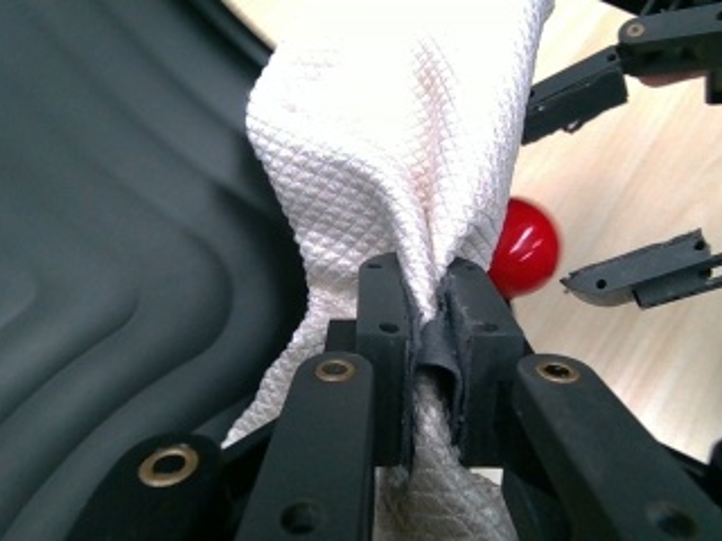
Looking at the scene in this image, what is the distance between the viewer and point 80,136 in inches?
6.71

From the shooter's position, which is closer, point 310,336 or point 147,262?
point 310,336

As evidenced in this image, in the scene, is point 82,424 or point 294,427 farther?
point 82,424

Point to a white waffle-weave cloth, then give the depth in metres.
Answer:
(404, 147), 0.110 metres

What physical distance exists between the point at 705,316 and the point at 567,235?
0.09 m

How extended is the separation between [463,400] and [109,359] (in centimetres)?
12.6

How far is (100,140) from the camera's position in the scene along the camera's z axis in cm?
17.0

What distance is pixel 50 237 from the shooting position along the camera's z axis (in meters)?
0.17

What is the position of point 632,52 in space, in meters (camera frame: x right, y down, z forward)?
(0.088, -0.071, 0.155)

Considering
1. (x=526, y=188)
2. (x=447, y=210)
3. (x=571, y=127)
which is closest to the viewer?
(x=447, y=210)

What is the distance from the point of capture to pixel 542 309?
0.937 ft

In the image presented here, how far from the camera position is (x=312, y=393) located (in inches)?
2.64

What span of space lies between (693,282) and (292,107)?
0.379 ft

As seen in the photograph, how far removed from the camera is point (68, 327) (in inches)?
6.25

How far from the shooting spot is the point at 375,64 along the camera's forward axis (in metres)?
0.12

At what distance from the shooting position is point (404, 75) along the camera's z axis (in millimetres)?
116

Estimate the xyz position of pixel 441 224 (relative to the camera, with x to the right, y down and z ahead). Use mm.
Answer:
(17, -10, 104)

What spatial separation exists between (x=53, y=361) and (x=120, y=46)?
10.9 centimetres
